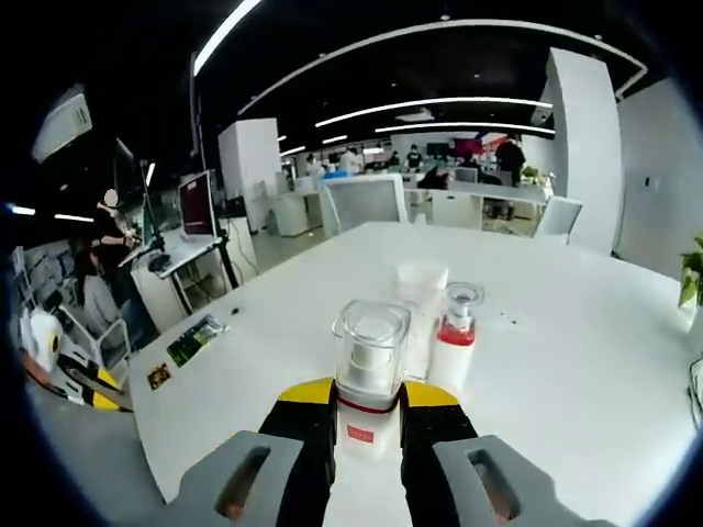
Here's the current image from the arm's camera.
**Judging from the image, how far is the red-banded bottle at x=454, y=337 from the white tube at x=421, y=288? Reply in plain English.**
In the real scene, the red-banded bottle at x=454, y=337 and the white tube at x=421, y=288 are separated by 57mm, point to point.

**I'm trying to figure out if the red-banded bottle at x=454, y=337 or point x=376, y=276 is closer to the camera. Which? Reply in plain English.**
Between the red-banded bottle at x=454, y=337 and point x=376, y=276, the one closer to the camera is the red-banded bottle at x=454, y=337.

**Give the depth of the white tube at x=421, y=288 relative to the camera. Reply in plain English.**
Looking through the camera, the white tube at x=421, y=288 is about 217mm away.

